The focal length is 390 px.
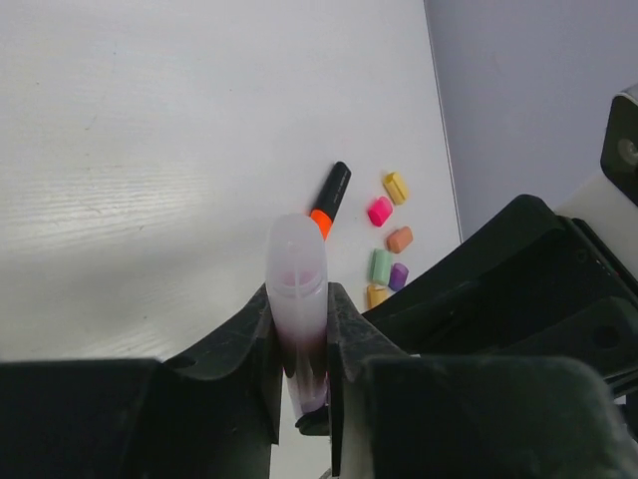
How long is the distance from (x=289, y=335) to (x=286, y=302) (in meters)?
0.012

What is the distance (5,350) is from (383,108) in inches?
18.16

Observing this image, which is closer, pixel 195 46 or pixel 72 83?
pixel 72 83

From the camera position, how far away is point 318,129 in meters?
0.413

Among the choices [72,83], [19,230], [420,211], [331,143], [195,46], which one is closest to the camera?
[19,230]

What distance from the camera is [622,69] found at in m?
0.542

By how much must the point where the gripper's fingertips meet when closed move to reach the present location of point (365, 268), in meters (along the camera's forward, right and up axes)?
(0.310, 0.057, -0.012)

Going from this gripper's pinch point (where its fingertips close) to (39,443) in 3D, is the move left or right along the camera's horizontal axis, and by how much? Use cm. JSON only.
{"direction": "left", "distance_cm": 1.6}

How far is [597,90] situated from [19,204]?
2.295ft

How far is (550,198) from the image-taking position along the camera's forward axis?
632mm

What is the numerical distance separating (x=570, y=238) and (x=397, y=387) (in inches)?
5.81

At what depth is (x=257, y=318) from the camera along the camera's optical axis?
0.336 feet

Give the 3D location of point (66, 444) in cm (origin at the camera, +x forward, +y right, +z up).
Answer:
(3.0, -2.0, -1.6)

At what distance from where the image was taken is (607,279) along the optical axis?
0.138 meters

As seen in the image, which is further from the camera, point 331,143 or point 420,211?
point 420,211

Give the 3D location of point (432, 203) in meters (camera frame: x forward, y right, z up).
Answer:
(0.602, 0.170, 0.065)

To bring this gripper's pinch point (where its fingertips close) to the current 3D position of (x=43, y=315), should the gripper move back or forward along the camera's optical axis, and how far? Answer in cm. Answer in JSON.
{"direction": "forward", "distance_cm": 7.2}

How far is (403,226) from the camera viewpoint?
1.744 feet

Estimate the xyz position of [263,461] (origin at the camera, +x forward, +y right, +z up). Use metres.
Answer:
(0.081, -0.012, -0.045)

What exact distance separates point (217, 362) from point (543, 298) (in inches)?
5.23

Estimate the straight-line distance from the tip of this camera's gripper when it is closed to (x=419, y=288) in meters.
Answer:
0.049

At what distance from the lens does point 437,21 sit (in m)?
0.683

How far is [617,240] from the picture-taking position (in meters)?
0.148

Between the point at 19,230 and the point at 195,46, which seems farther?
the point at 195,46

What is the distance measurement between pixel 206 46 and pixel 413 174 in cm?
33.8

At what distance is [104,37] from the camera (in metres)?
0.255

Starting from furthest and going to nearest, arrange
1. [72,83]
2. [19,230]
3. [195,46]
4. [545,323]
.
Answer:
1. [195,46]
2. [72,83]
3. [19,230]
4. [545,323]
